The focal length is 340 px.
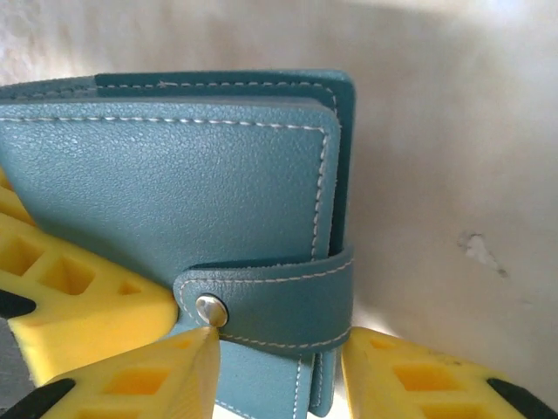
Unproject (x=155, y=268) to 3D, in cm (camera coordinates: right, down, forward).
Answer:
(-3.3, 1.5, 9.1)

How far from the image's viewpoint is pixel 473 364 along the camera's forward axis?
2.70 inches

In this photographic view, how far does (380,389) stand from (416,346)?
19 mm

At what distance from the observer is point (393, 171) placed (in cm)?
8.9

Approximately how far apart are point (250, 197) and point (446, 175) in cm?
4.6

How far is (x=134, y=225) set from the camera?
8.4cm

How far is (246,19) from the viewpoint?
0.113m

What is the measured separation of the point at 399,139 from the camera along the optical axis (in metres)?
0.086

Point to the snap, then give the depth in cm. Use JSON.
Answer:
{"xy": [211, 310], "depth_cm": 8.6}

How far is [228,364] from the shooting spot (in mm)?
106

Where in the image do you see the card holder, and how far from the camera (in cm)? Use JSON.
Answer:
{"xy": [174, 183], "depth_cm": 7.6}

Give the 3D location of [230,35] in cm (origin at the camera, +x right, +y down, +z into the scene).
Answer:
(-1.7, -6.2, 11.9)

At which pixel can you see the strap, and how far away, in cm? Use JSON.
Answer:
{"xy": [279, 301], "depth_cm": 7.9}

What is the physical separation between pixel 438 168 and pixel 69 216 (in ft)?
0.303

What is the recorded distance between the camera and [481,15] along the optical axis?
70 mm

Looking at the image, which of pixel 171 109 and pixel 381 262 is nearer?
pixel 171 109

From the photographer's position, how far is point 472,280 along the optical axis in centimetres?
8.1

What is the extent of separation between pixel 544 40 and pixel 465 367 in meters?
0.064

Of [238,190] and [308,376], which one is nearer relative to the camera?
[238,190]
